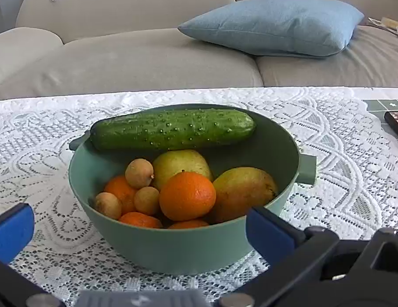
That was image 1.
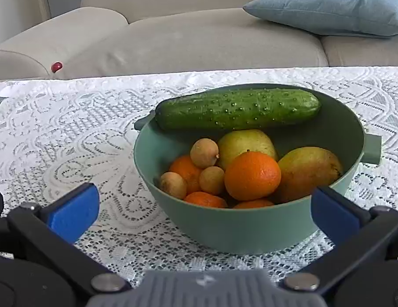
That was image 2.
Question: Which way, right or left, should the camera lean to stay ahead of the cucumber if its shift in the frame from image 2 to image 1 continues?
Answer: Left

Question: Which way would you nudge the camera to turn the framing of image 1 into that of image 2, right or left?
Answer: Left

